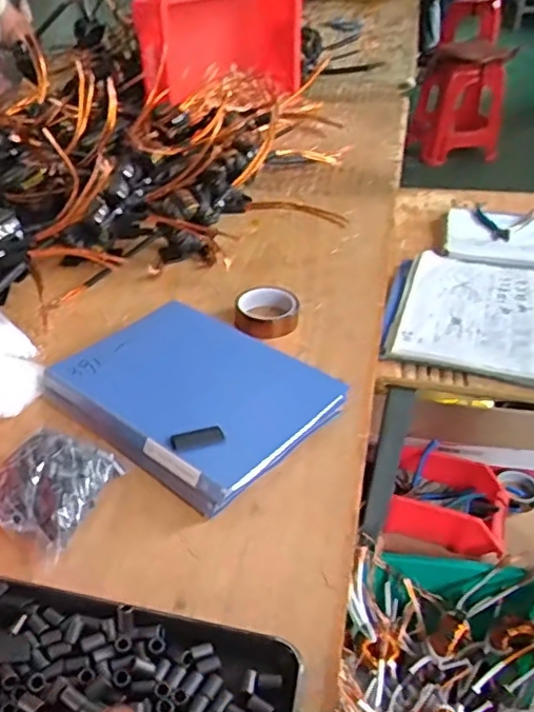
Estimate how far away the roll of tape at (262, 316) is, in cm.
92.8
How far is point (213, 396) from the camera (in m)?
0.772
